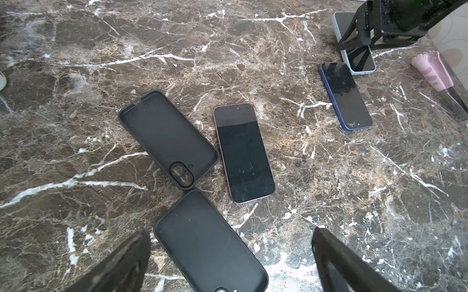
If you numbered the blue-edged phone at (351, 111) and the pink-edged phone at (251, 183) from left to right, which would get number 1: the blue-edged phone at (351, 111) or the pink-edged phone at (251, 183)?
Answer: the pink-edged phone
If this picture were projected onto a translucent screen, which side would the blue-edged phone at (351, 111) be on for someone watching from behind it: right or left?
Answer: left
